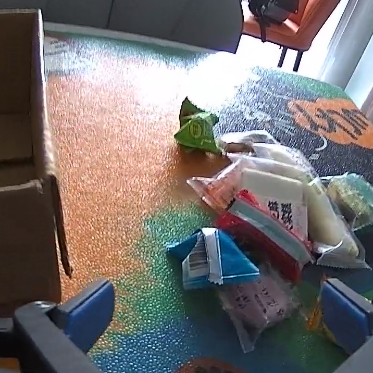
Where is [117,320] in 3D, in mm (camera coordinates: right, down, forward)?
(-42, 78, 218)

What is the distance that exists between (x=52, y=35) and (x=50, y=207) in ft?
1.334

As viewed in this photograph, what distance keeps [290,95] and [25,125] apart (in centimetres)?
34.9

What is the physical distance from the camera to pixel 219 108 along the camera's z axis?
0.429 meters

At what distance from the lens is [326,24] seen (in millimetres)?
1924

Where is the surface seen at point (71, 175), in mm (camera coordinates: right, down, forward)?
(-90, -9, 295)

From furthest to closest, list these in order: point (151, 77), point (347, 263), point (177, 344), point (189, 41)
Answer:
point (189, 41)
point (151, 77)
point (347, 263)
point (177, 344)

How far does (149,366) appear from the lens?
201 mm

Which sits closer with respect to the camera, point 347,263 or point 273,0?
point 347,263

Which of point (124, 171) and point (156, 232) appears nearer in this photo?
point (156, 232)

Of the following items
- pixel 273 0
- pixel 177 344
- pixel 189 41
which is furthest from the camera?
pixel 273 0

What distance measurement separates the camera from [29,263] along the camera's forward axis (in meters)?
0.165

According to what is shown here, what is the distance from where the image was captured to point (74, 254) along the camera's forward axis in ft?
0.801

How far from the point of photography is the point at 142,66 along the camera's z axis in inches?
18.17

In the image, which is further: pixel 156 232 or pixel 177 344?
pixel 156 232

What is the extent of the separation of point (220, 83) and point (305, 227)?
26.2cm

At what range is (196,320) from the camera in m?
0.230

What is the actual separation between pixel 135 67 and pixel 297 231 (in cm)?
29.4

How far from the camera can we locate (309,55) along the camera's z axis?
6.909 feet

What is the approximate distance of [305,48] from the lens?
183.9cm

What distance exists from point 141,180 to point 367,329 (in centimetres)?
23.7

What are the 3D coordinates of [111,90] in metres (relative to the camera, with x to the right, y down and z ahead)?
(-0.081, -0.103, 0.403)

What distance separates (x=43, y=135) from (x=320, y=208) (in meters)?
0.215
